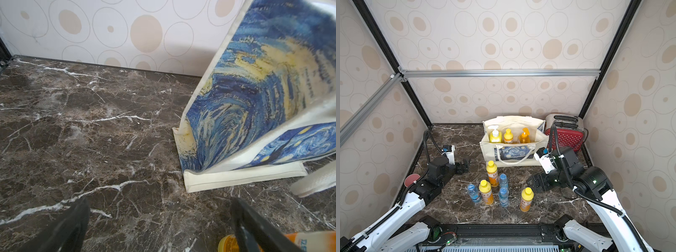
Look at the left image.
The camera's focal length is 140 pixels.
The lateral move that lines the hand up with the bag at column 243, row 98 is 11 centimeters to the right.
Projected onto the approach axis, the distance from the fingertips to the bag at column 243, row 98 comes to 12 centimeters.
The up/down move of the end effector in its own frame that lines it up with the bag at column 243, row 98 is 4 centimeters up.
